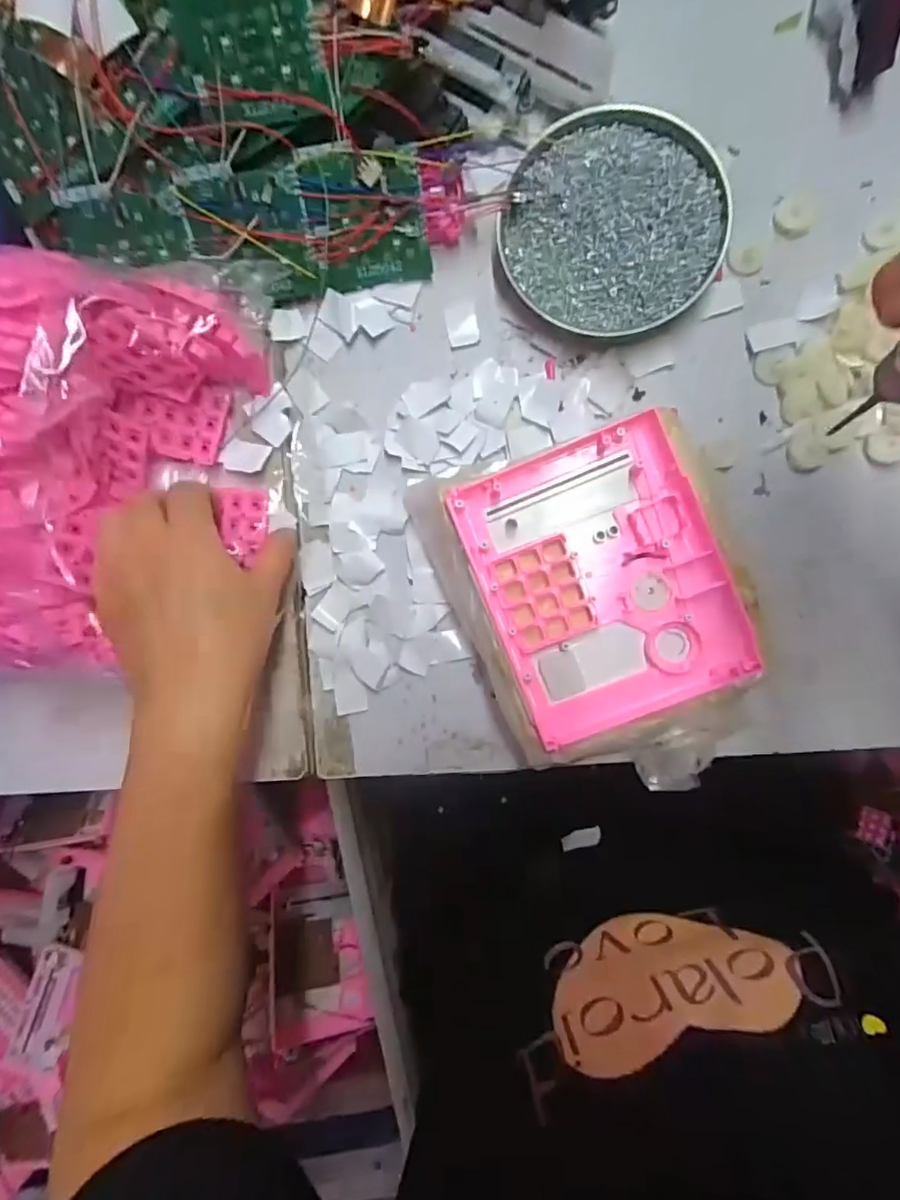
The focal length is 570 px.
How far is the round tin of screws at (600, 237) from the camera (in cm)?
35.0
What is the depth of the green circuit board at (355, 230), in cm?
35.4
